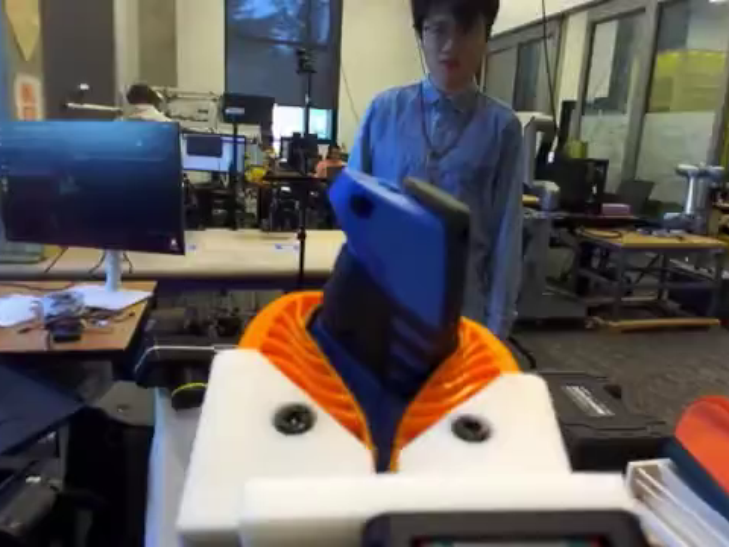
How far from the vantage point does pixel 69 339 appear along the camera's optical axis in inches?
51.33

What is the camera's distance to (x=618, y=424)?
30.25 inches

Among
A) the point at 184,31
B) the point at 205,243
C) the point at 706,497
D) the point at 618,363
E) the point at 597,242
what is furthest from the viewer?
the point at 184,31

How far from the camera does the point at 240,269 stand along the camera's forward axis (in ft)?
6.662

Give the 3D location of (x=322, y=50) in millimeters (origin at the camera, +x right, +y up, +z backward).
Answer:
(-424, 2261, -5607)

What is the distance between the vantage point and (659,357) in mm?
3579

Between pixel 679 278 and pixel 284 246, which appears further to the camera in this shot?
pixel 679 278

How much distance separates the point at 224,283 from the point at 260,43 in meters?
4.023

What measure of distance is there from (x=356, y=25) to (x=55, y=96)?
11.556 feet

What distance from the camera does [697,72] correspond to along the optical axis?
17.444 ft

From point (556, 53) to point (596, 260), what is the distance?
2.959m

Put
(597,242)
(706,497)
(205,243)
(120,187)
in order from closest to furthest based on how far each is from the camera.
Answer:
(706,497) → (120,187) → (205,243) → (597,242)

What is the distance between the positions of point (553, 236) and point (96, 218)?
159.71 inches

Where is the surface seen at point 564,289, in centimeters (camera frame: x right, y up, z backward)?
(173.6, -13.8, -481.0)

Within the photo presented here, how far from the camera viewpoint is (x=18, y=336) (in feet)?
4.260

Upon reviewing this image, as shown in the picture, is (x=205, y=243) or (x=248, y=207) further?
(x=248, y=207)

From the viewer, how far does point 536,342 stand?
3.721 m

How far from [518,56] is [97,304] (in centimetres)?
621.8

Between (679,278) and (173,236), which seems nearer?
(173,236)

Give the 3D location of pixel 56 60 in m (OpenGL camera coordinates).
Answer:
(-1.694, 1.178, -3.062)

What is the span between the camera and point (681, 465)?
66.5cm

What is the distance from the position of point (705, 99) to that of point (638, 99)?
2.106ft

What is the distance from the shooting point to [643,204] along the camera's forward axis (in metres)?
5.099
